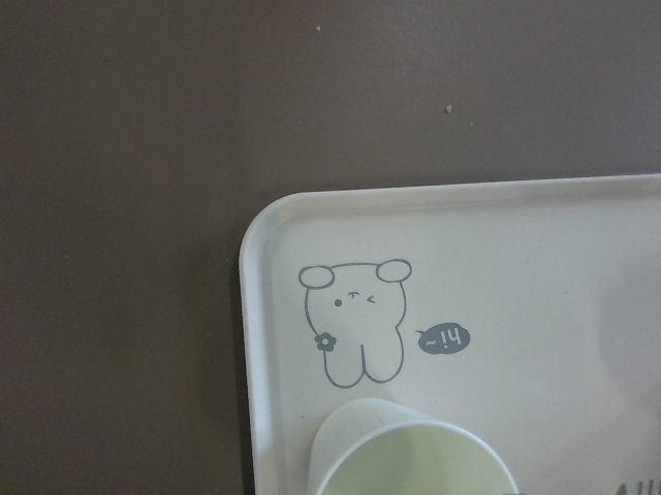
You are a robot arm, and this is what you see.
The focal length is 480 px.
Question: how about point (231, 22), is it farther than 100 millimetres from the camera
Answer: yes

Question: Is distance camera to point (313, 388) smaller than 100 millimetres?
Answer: no

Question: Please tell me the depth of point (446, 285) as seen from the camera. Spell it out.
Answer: two hundred seventy-two millimetres

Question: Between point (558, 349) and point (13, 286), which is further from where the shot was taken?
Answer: point (558, 349)

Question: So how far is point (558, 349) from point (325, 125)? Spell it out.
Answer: one hundred eighty-six millimetres

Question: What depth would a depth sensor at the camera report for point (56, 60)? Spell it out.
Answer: two hundred fifty-six millimetres

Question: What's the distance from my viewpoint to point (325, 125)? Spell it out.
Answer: two hundred seventy-five millimetres

